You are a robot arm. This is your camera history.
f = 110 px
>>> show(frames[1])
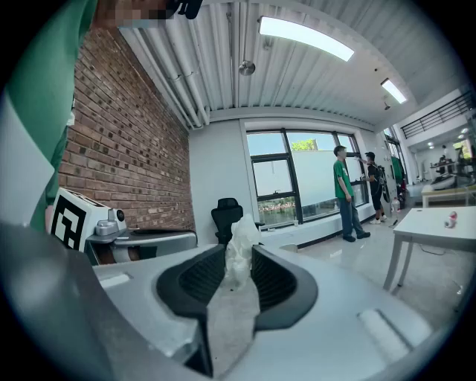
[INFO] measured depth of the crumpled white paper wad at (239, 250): 0.10m
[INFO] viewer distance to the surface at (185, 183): 1.68m
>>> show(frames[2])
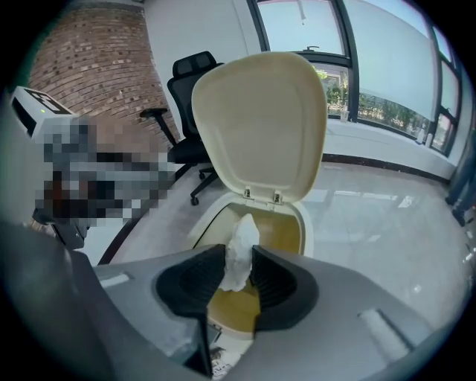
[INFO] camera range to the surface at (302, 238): 0.16m
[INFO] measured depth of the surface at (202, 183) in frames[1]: 1.90m
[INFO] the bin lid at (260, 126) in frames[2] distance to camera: 0.14m
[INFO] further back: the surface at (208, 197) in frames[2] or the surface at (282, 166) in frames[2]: the surface at (208, 197) in frames[2]
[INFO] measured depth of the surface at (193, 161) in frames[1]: 1.93m
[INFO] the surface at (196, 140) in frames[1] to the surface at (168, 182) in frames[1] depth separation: 0.76m
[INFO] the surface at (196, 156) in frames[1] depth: 1.94m
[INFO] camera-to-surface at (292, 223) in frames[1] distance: 2.15m
